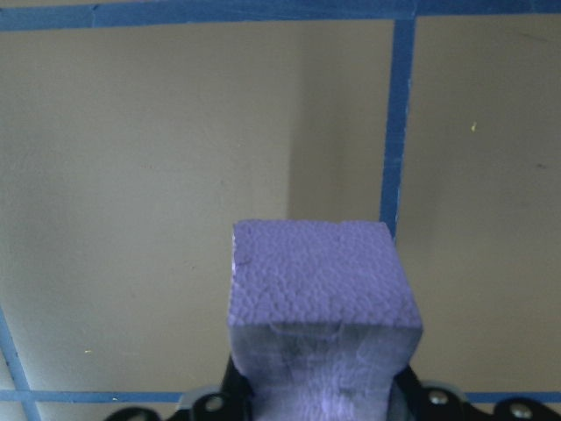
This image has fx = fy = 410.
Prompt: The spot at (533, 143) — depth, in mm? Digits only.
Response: 204

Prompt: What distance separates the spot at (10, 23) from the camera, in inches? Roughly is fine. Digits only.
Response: 7

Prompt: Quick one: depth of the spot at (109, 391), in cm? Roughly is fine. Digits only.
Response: 28

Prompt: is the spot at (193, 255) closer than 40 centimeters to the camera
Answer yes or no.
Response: Yes.

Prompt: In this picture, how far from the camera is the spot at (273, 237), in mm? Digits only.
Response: 164

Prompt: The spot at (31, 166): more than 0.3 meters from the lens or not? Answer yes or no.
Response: No.

